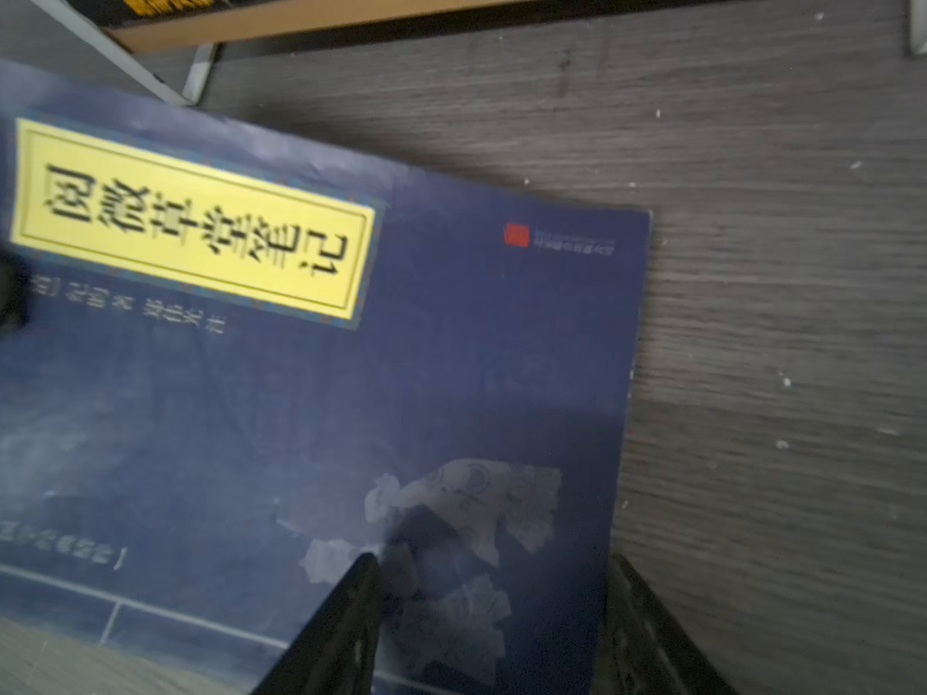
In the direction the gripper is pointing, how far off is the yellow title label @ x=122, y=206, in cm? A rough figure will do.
Still 5 cm.
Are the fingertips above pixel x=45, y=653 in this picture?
Yes.
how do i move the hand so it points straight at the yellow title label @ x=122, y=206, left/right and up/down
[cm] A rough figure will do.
Correction is 10 cm left and 7 cm up.
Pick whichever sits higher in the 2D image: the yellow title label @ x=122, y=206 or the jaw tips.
In the 2D image, the yellow title label @ x=122, y=206 appears higher than the jaw tips.
